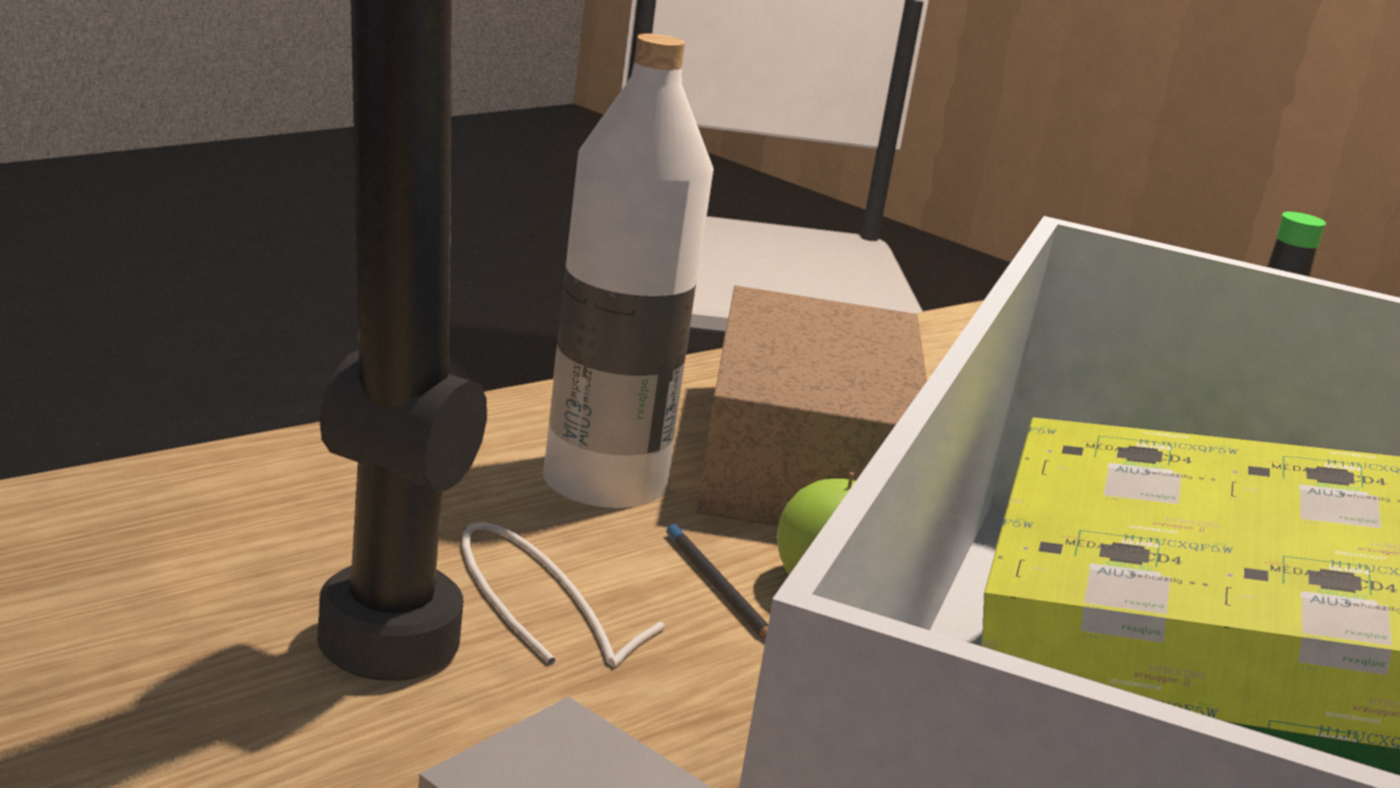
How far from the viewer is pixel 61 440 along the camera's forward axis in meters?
2.42

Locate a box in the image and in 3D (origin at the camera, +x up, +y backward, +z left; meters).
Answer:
(803,397), at (-0.002, -1.067, -0.070)

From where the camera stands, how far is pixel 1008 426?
3.672 ft

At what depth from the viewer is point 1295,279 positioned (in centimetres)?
102.5

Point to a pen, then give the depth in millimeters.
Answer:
(718,580), 988 millimeters

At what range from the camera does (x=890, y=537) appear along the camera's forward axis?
2.325 ft

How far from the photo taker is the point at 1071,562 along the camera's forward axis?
2.698 feet

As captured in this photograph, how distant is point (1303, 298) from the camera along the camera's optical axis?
1.03 meters

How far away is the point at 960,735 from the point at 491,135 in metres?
4.03

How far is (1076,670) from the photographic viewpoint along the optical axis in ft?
2.65

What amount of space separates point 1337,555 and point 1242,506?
0.197 ft

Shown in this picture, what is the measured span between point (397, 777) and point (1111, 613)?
36.4 cm

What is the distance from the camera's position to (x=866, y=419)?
1.05 metres

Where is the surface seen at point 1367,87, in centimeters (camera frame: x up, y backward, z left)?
(64.8, -332.8, -141.1)

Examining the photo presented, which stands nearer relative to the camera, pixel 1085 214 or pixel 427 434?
pixel 427 434

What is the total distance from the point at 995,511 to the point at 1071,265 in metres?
0.19

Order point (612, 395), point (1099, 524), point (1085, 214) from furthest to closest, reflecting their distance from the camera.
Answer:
point (1085, 214), point (612, 395), point (1099, 524)

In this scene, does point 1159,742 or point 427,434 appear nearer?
point 1159,742

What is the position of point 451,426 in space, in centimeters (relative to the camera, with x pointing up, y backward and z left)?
(-1.7, -81.2, 12.8)
